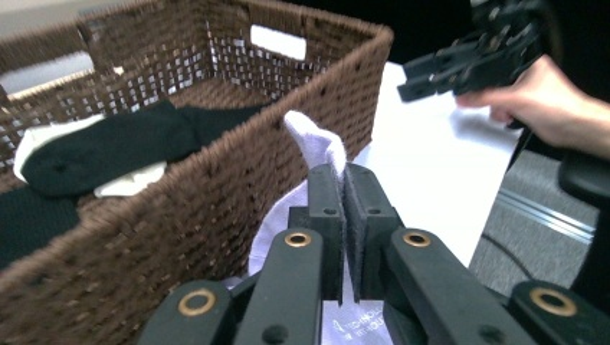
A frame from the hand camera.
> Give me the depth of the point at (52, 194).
10.1 inches
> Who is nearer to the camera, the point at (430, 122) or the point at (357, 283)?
The point at (357, 283)
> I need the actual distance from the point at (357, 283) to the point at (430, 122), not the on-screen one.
13.8 inches
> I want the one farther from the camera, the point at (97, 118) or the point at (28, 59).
The point at (97, 118)
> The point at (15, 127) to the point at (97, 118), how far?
2.5 inches
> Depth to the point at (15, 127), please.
11.2 inches
